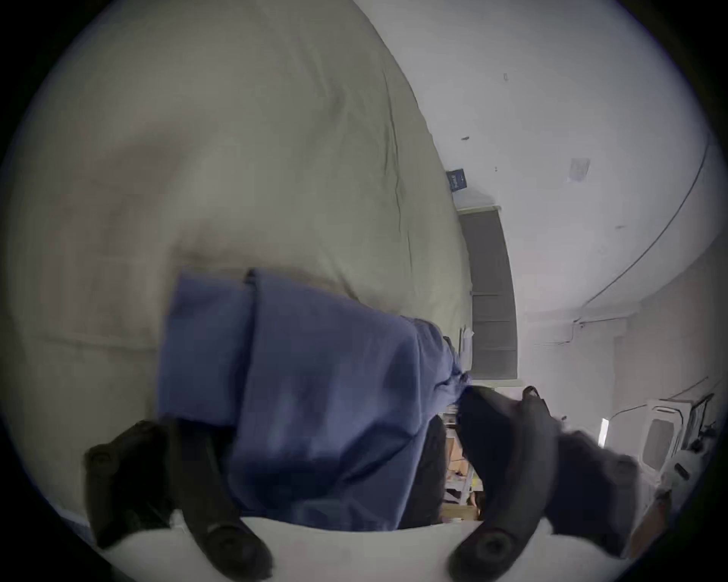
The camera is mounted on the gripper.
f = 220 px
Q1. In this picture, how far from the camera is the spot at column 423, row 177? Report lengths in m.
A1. It's roughly 0.500 m from the lens.

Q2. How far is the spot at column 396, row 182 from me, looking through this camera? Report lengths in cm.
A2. Around 30.2 cm.

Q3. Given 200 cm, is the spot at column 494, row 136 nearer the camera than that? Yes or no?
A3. yes

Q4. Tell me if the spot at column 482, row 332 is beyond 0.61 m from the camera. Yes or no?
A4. yes

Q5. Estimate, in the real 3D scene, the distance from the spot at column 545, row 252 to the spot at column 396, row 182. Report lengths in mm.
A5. Straight line: 2413 mm.

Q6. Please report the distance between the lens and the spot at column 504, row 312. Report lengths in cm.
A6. About 103.9 cm from the camera.

